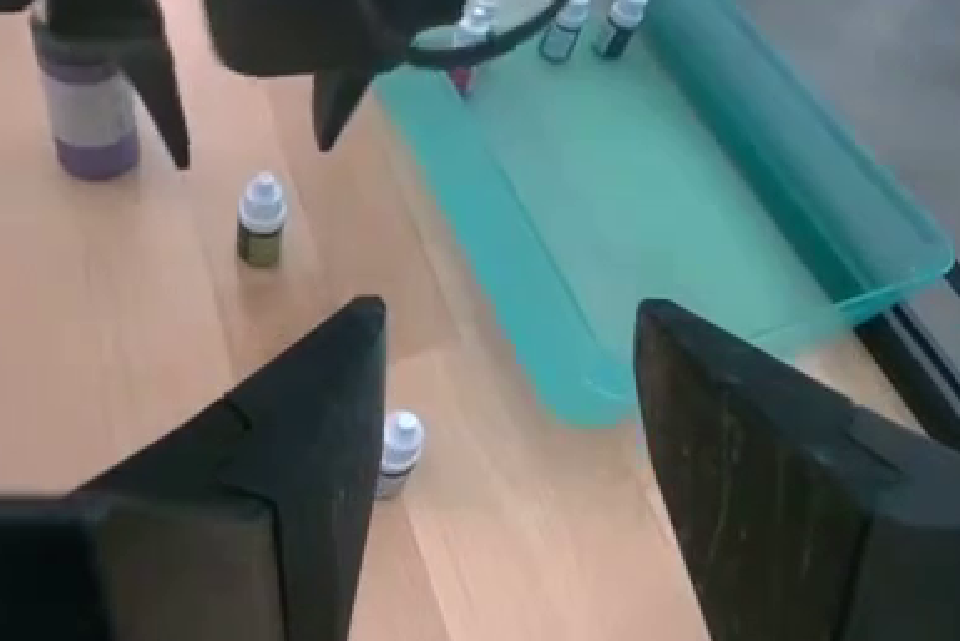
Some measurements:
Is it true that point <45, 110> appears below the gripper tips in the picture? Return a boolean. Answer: false
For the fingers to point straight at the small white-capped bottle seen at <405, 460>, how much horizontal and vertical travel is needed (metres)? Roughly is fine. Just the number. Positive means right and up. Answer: [-0.02, -0.12]
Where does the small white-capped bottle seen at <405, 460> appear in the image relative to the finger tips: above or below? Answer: below
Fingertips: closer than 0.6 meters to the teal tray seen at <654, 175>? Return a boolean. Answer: true
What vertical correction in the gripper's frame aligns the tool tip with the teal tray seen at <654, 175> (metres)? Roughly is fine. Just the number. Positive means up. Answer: -0.08
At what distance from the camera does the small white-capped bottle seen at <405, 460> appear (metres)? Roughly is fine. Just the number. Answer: 0.28
